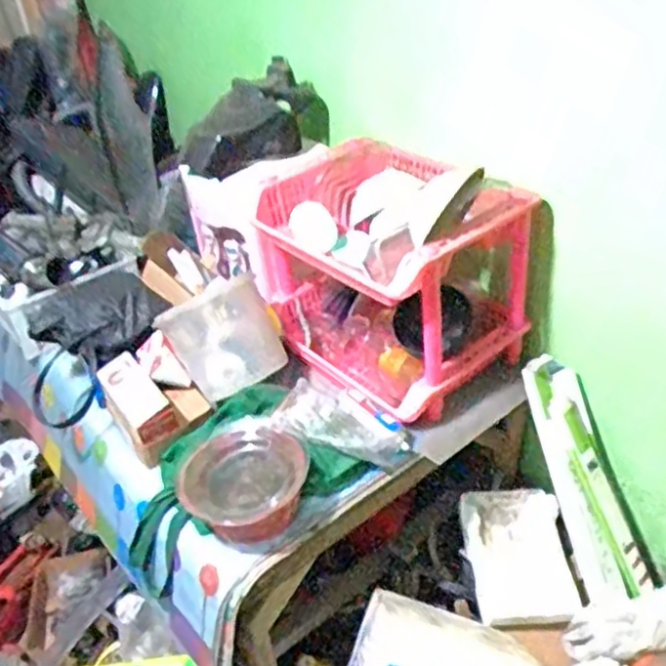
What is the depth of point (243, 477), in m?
1.105
